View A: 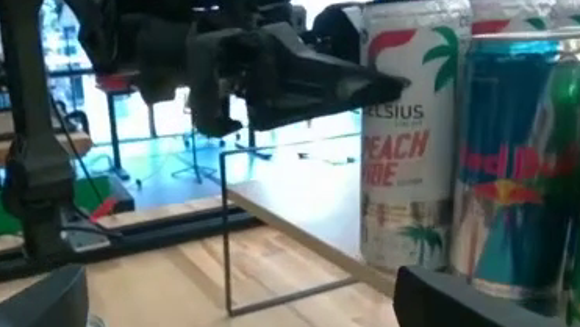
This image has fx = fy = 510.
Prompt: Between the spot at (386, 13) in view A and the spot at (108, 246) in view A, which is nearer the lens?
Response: the spot at (386, 13) in view A

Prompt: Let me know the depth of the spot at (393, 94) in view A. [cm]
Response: 28.5 cm

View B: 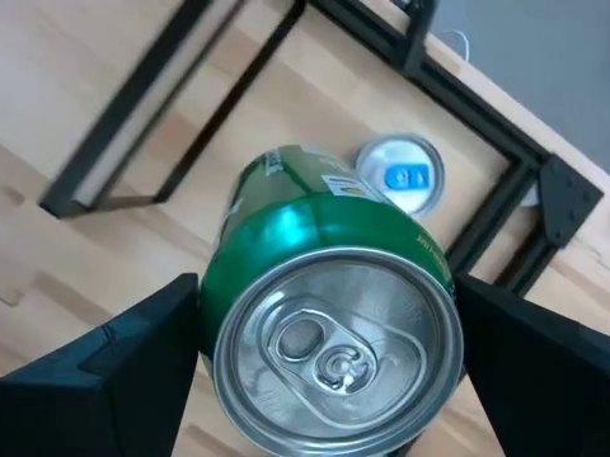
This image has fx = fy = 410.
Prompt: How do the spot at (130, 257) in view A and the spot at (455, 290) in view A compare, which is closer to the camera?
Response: the spot at (455, 290) in view A

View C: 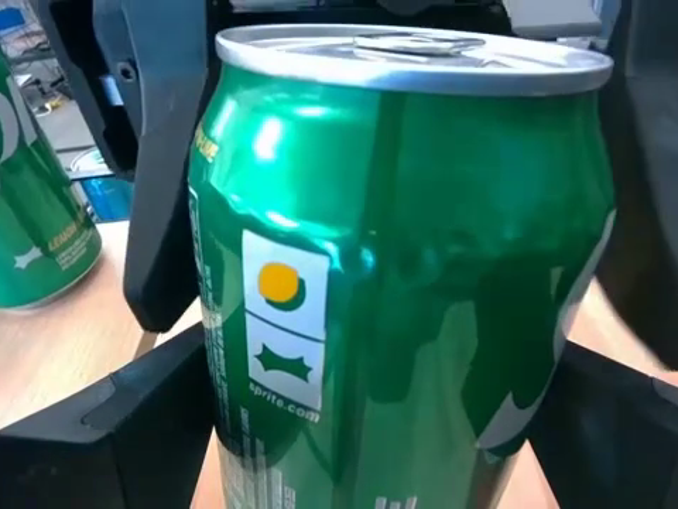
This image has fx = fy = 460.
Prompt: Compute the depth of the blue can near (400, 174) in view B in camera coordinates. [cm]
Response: 33.2 cm

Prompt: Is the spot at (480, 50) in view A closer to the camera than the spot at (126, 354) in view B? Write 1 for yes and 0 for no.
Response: 0

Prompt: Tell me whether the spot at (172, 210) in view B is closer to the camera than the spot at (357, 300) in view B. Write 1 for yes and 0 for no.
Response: 0

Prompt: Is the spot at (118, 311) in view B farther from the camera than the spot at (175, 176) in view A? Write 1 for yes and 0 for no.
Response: 0

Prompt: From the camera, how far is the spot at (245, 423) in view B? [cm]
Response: 8.9 cm

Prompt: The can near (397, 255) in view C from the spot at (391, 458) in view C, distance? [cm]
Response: 3.3 cm

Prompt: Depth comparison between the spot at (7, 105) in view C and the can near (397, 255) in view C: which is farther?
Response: the spot at (7, 105) in view C

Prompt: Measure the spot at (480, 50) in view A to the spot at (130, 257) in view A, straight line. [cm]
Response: 56.2 cm

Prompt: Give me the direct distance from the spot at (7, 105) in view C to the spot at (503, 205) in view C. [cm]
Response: 19.8 cm

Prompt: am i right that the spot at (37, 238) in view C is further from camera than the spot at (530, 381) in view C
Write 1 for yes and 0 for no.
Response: 1

